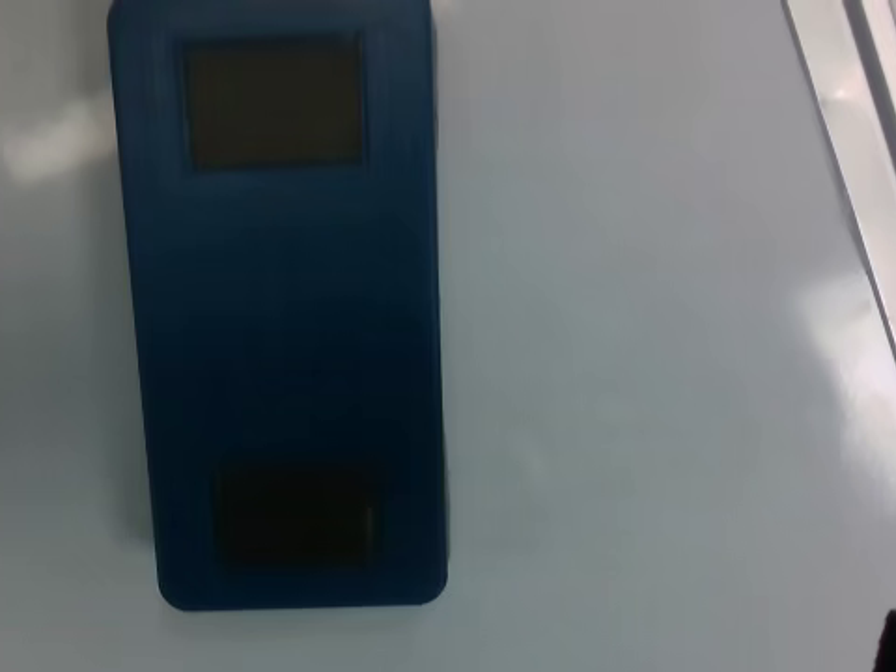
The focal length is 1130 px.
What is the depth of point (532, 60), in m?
0.211
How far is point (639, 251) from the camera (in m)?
0.216
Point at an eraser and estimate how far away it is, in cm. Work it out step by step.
Pixel: (279, 301)
Opposite edges: (133, 307), (437, 298)
Size in pixels = √((437 - 133)² + (307 - 298)²) = 304 px
True size ≈ 5.3 cm
Distance from the camera = focal length · true size / size in pixels = 1130 · 5.3 / 304 = 19.7 cm
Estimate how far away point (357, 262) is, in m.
0.194
